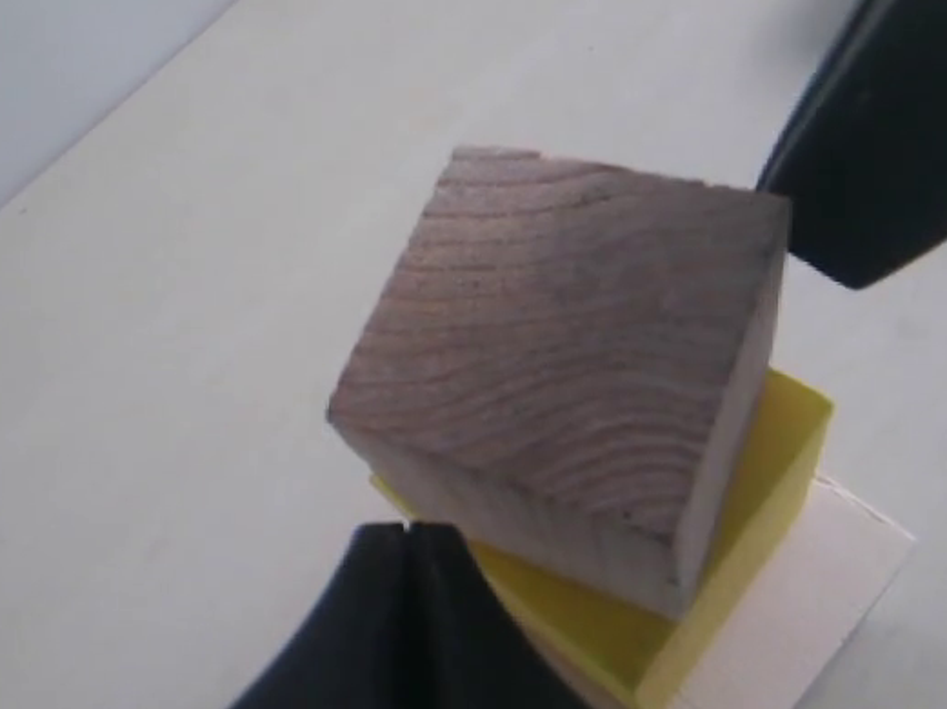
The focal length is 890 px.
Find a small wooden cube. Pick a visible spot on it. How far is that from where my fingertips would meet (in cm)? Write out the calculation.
Where the fingertips would meet: pixel (417, 591), depth ~ 12.0 cm
Small wooden cube: pixel (551, 379), depth ~ 11.5 cm
Forward = object depth - fingertip depth = 11.5 - 12.0 = -0.5 cm
Right of the fingertips ~ 1.7 cm
Down from the fingertips ~ -2.8 cm
Total distance = sqrt(forward**2 + right**2 + down**2) = sqrt((-0.5)**2 + 1.7**2 + (-2.8)**2) = 3.3 cm
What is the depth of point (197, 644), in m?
0.32
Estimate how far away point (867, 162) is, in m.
0.11
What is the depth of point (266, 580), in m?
0.32
